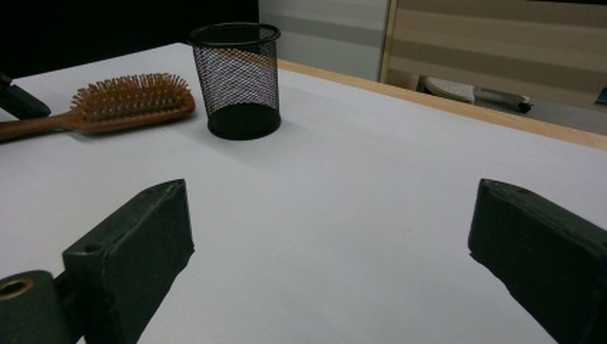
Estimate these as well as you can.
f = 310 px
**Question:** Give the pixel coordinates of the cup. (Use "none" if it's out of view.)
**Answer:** column 236, row 79

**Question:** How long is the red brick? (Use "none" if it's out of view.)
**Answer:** none

